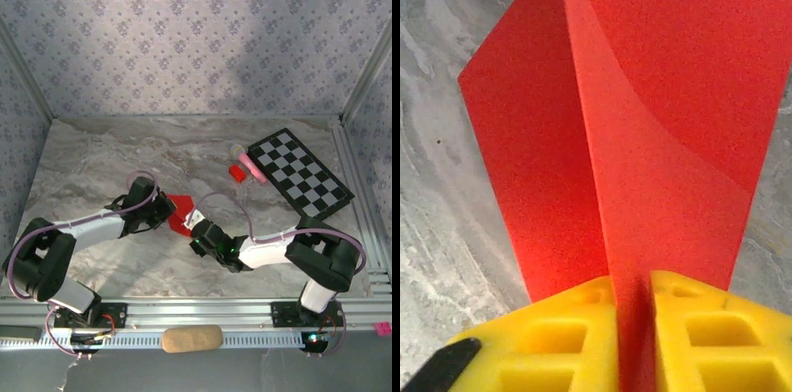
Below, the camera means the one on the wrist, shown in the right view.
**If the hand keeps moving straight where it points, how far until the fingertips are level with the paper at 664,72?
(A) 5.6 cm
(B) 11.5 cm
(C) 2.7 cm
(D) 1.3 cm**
A

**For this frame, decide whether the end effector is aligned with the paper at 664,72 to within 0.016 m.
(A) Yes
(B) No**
B

